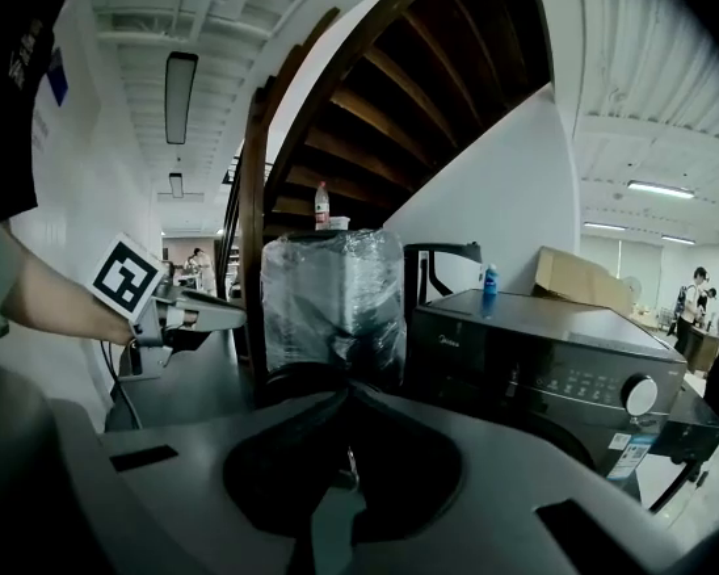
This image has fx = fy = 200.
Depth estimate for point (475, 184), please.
1.44 meters
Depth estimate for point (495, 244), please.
1.42 meters
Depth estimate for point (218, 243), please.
2.52 meters
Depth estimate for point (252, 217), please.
1.25 meters
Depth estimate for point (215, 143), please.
1.95 meters
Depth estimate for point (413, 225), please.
1.87 meters
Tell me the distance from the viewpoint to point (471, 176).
1.45 meters
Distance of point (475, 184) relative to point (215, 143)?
3.11 meters
